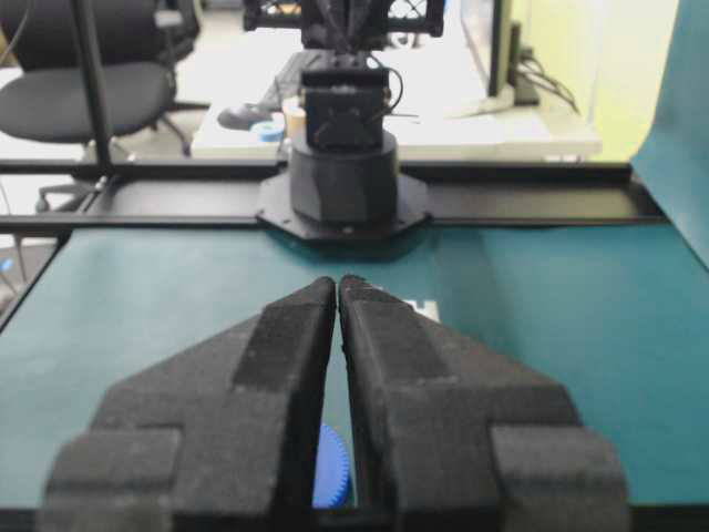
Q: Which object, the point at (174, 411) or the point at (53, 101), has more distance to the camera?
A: Given the point at (174, 411) and the point at (53, 101), the farther one from the lens is the point at (53, 101).
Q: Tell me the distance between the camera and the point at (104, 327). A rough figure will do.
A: In camera coordinates, the point at (104, 327) has a depth of 0.63m.
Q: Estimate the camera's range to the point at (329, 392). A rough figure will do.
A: The camera is separated from the point at (329, 392) by 0.55m.
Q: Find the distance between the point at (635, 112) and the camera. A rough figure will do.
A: The estimated depth of the point at (635, 112) from the camera is 1.30m.
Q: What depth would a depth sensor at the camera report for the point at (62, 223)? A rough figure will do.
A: From the viewpoint of this photo, the point at (62, 223) is 0.80m away.
